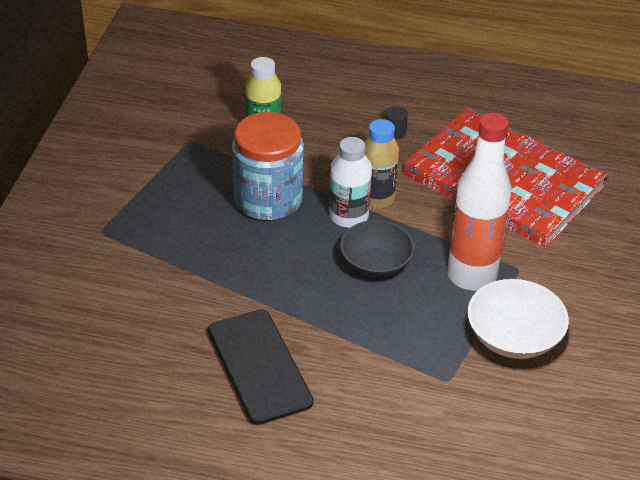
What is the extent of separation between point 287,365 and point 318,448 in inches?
4.41

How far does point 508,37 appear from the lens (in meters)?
3.01

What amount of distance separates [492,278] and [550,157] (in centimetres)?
23.1

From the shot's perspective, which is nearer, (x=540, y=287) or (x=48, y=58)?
(x=540, y=287)

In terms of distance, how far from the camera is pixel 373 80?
1.86 m

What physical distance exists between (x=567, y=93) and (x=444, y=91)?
170mm

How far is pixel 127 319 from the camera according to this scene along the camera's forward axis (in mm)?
1529

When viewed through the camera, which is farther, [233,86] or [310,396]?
[233,86]

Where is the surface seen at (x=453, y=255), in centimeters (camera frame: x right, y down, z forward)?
(15.5, 1.8, 155.6)

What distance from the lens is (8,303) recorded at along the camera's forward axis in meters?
1.54

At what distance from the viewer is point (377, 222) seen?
1610 mm

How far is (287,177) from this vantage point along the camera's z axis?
1604 mm

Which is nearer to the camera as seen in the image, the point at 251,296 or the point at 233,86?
the point at 251,296

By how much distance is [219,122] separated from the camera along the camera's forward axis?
1786mm

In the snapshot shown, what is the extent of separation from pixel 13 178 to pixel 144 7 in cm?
32.4

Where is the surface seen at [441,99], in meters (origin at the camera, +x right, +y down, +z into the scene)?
(0.166, -0.192, 1.831)

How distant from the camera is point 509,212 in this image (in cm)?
164.1
